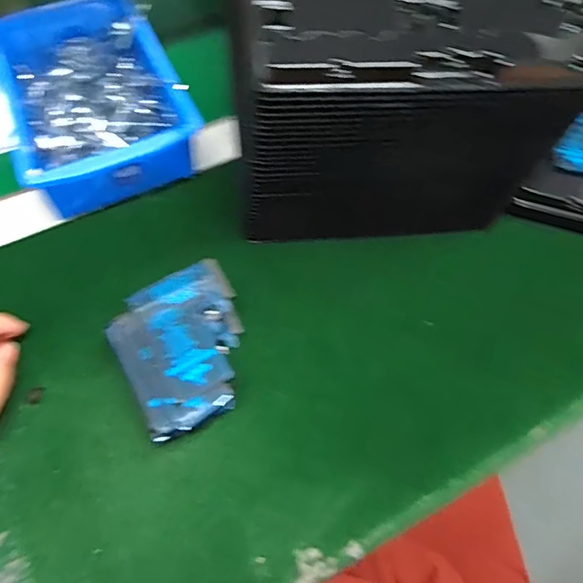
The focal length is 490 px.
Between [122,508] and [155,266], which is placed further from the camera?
[155,266]

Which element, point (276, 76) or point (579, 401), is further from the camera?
point (579, 401)

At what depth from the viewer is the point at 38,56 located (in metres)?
0.402

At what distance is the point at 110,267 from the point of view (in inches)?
14.55

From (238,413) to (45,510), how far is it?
4.96 inches

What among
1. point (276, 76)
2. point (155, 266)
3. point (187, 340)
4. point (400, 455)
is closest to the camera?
point (276, 76)

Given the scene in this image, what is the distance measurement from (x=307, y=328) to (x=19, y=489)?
20.6 cm

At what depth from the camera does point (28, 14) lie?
0.402 metres

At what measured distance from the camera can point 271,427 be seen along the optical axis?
1.088 feet

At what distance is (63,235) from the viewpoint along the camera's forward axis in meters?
0.375

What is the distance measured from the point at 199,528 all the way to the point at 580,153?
40.8cm

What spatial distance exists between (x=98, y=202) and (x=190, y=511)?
9.17 inches

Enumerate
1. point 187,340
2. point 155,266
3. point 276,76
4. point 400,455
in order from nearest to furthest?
point 276,76, point 187,340, point 400,455, point 155,266

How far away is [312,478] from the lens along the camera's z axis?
12.79 inches

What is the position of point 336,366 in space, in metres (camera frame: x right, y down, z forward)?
(0.029, 0.048, 0.353)

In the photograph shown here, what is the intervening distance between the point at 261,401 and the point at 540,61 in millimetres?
260

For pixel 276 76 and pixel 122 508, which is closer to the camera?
pixel 276 76

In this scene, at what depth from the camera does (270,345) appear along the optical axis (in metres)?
0.354

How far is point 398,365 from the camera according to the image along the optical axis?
1.198 ft

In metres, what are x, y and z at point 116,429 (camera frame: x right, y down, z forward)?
(-0.114, 0.087, 0.324)

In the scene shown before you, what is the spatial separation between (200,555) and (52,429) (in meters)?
0.118

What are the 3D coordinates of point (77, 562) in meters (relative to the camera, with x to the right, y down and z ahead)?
(-0.124, 0.152, 0.297)

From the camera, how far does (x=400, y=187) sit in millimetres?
348
